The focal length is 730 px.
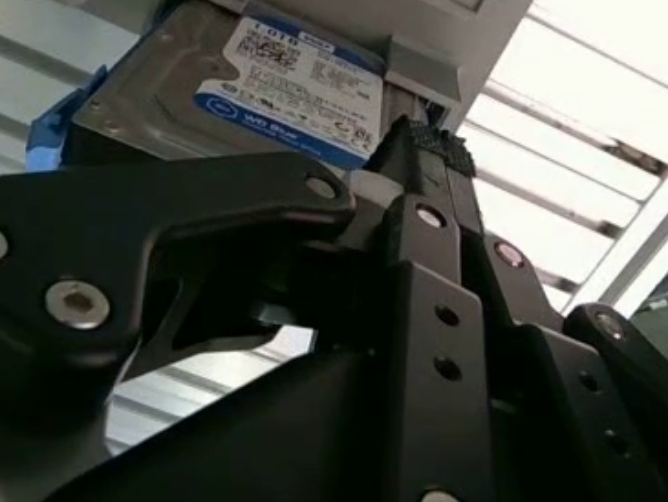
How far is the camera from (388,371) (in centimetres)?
8.1

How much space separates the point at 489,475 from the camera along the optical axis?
0.07 meters

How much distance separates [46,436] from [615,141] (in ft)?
1.06

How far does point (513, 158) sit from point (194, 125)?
0.20 metres

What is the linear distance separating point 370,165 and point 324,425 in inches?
3.70

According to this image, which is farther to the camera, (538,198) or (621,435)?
(538,198)

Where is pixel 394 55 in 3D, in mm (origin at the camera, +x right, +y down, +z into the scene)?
(25, -81, 297)

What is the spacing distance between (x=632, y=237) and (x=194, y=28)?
0.24 meters

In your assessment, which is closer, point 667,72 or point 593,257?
point 667,72

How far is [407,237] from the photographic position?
113mm

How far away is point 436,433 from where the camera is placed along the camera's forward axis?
0.241 feet

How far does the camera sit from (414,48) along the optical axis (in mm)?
310

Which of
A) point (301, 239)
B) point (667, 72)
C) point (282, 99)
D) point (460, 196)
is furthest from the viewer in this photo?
point (667, 72)

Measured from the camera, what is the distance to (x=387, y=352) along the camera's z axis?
0.09 meters

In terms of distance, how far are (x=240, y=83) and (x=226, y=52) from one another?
20 mm

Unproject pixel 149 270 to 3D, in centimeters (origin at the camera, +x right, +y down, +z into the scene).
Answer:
(-2.2, 0.2, 8.9)

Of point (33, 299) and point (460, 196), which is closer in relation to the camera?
point (33, 299)

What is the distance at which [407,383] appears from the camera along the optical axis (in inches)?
3.08

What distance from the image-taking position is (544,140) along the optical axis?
34.1 cm

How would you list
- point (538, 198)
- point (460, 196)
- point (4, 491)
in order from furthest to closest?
point (538, 198) > point (460, 196) > point (4, 491)

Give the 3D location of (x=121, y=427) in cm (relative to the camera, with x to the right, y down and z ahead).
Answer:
(-13.4, 11.2, 47.6)

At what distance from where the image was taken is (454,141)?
170 mm
